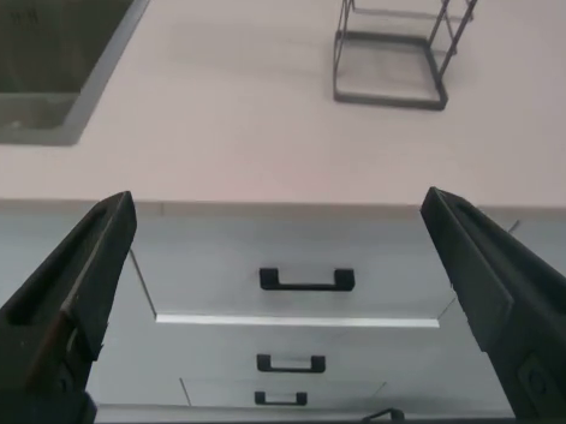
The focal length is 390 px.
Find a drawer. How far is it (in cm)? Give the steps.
Location: (244, 394)
Opposite edges: (187, 392), (377, 396)
Size in pixels = √((377 - 187)² + (396 - 392)²) = 190 px
Physical size ≈ 38.1 cm
Distance from the camera = focal length × physical size / size in pixels = 390 × 38.1 / 190 = 78.2 cm
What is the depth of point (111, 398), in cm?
80.9
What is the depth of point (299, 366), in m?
0.623
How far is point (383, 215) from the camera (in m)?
0.321
